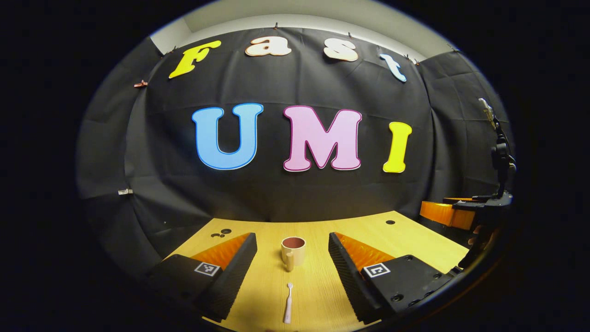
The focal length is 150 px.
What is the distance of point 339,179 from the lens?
0.660 metres

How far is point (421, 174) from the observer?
687 mm

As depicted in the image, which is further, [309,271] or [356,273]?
[309,271]

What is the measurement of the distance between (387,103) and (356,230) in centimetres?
74.0

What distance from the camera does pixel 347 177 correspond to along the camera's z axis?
2.168 feet

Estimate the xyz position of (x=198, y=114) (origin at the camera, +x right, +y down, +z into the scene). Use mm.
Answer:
(-436, -283, 527)

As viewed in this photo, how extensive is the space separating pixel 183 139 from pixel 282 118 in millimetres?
483

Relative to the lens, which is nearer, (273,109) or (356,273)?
(356,273)

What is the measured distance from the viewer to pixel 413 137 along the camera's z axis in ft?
2.053

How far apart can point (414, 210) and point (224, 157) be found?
122.5cm

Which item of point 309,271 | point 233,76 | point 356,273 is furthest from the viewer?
point 233,76

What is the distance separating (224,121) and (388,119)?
2.568ft

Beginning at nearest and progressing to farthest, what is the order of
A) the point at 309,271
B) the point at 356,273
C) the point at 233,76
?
the point at 356,273
the point at 309,271
the point at 233,76

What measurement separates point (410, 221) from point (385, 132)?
0.576 metres

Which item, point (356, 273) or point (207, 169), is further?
point (207, 169)

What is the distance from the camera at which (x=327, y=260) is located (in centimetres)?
40.9

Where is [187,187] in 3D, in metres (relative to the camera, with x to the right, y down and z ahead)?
(-0.530, 0.105, 0.587)

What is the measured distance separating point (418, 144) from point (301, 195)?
30.33 inches

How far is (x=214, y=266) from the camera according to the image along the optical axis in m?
0.067

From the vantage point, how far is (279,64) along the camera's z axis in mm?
530

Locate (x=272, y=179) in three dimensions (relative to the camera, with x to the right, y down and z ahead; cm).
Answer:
(-9.6, 4.9, 64.1)

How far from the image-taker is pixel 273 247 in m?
0.490

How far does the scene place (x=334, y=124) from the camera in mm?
596
